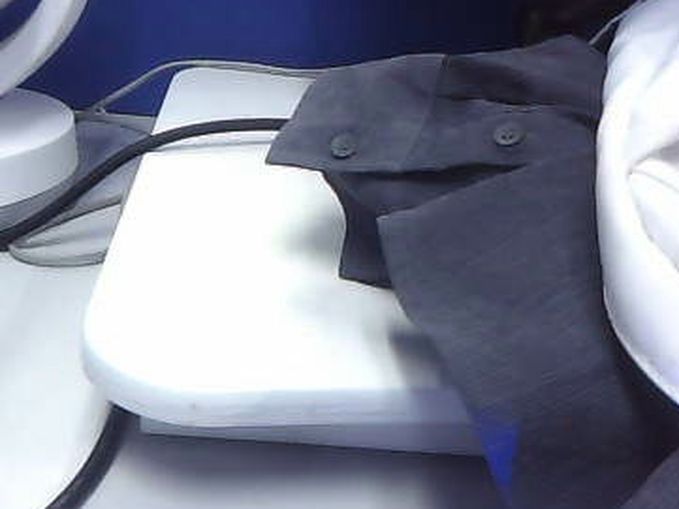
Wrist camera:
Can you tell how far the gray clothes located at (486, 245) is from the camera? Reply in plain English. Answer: I'd say 28.9 centimeters.
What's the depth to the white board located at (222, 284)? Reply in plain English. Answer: Roughly 36.0 centimeters.
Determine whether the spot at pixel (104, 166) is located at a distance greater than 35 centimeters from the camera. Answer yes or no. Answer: Yes
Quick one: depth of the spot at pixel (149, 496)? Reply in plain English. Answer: Somewhere near 31.9 centimeters.
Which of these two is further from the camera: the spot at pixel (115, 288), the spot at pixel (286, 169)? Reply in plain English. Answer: I think the spot at pixel (286, 169).
